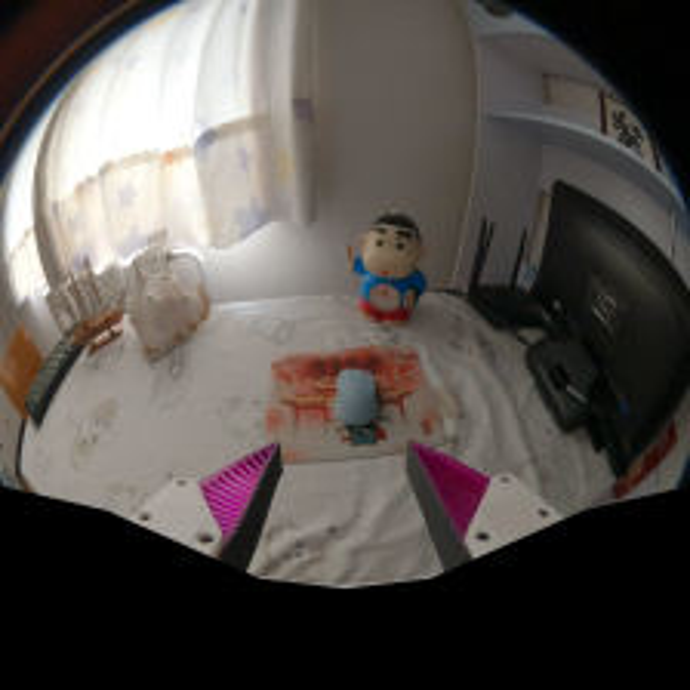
Question: what depth is the spot at pixel (152, 423) at
I need it in centimetres.
Answer: Approximately 35.3cm

Question: For this image, determine the depth of the spot at pixel (457, 525). I need it in centimetres.
Answer: Approximately 7.0cm

Question: How far is the spot at pixel (426, 559) located from the spot at pixel (457, 525)? I need it in centimetres.
Answer: Approximately 26.9cm

Question: Which sits in front relative to the camera, the spot at pixel (426, 559) or the spot at pixel (167, 291)?
Answer: The spot at pixel (426, 559)

Question: In this picture, how far from the camera is the spot at pixel (238, 346)? I need it in centimetres.
Answer: Approximately 49.7cm

Question: What's the depth to the spot at pixel (386, 549)? I need it in centimetres.
Answer: Approximately 25.1cm

Question: Range to the spot at pixel (451, 180)? I need it in centimetres.
Answer: Approximately 62.6cm

